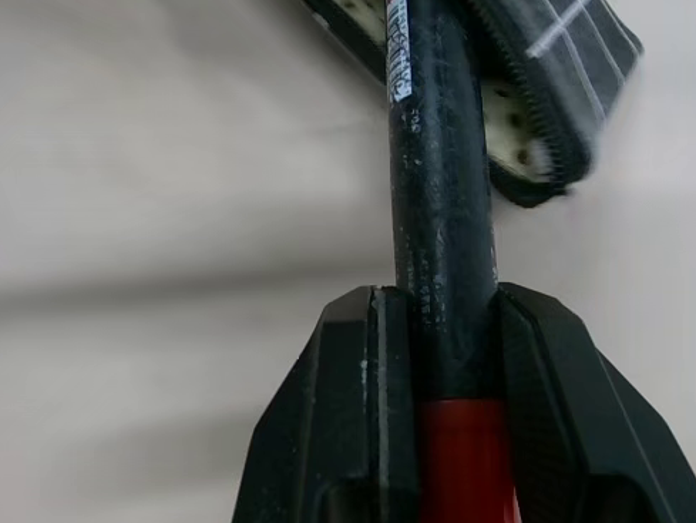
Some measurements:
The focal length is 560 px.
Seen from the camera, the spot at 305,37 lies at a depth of 0.167 m.
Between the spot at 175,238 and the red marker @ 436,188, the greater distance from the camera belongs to the spot at 175,238.
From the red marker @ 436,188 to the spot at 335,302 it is 0.027 m.
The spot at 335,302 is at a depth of 0.083 m.
